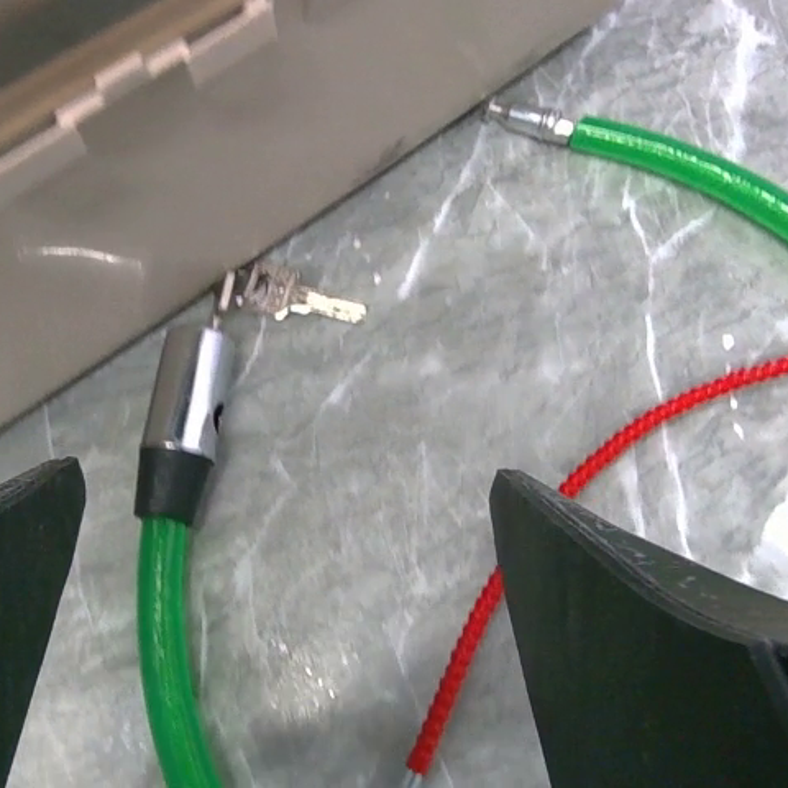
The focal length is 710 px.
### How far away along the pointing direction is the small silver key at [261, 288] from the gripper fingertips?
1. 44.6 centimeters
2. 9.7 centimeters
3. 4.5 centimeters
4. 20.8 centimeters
2

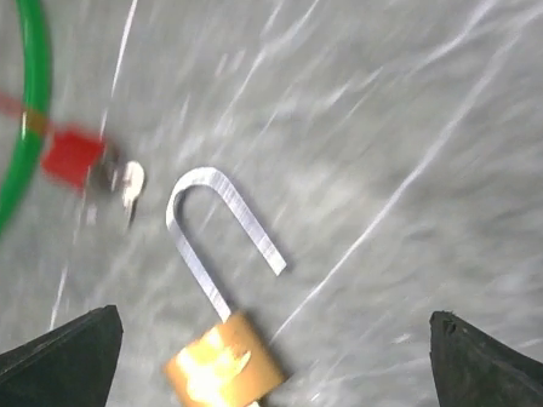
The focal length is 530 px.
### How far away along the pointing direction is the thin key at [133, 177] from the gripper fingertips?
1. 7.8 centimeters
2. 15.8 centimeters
2

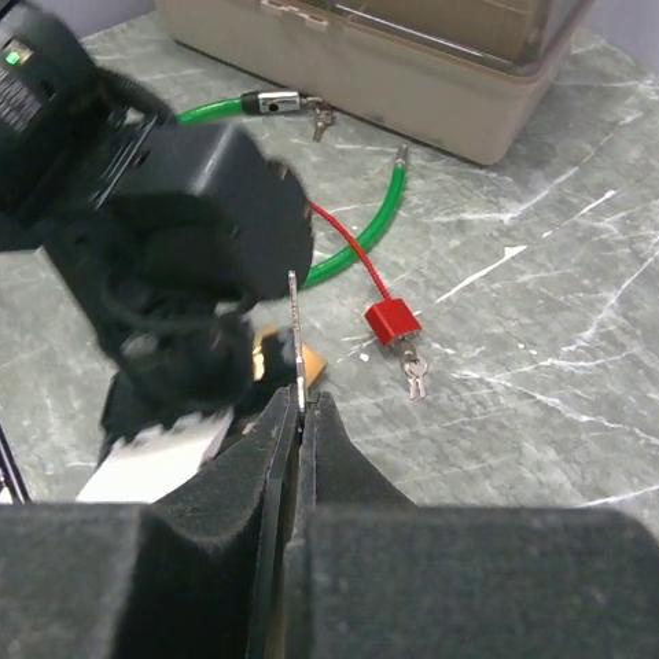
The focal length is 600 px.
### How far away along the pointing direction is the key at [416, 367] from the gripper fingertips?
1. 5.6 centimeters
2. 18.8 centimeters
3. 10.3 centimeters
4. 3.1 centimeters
2

